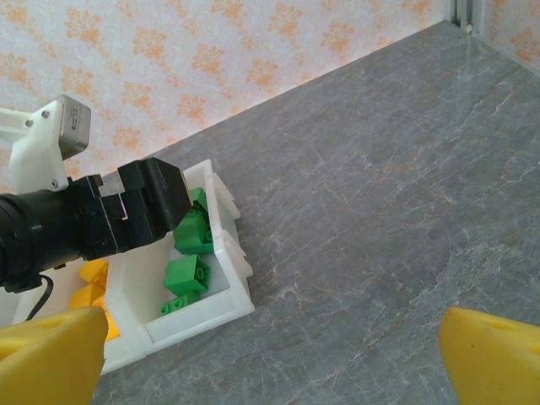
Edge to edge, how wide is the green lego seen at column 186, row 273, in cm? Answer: 5.0 cm
